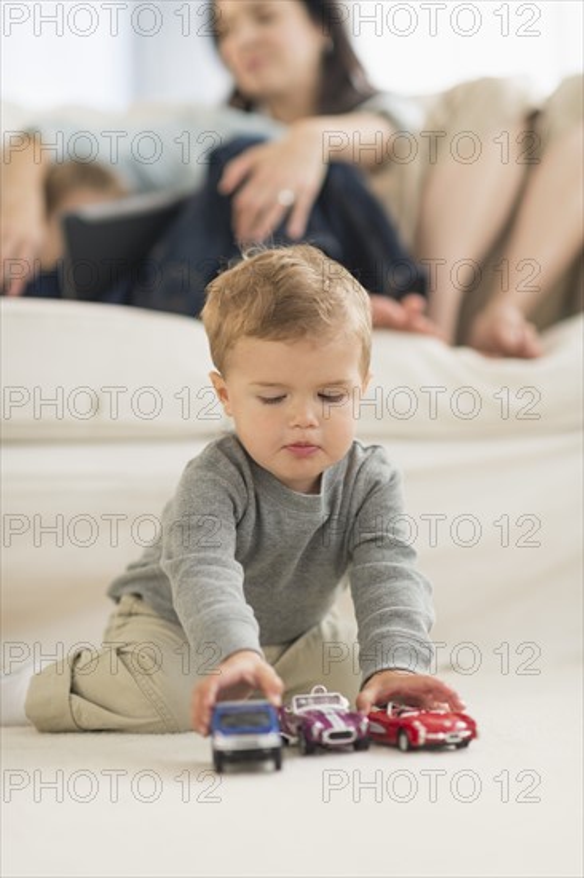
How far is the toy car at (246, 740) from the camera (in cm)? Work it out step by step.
Opposite edges: (246, 700), (246, 764)
True size ≈ 4.8 cm
Size in pixels = 764 - 700 = 64 px
Focal length ≈ 2250 px
Depth = focal length × true size / size in pixels = 2250 × 4.8 / 64 = 168.8 cm
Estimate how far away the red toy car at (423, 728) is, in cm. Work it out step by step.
Opposite edges: (368, 725), (477, 734)
True size ≈ 8.5 cm
Size in pixels = √((477 - 368)² + (734 - 725)²) = 109 px
Depth = focal length × true size / size in pixels = 2250 × 8.5 / 109 = 175.5 cm
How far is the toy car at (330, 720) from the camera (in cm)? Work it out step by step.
Opposite edges: (279, 721), (368, 721)
True size ≈ 6.9 cm
Size in pixels = 368 - 279 = 89 px
Depth = focal length × true size / size in pixels = 2250 × 6.9 / 89 = 174.4 cm
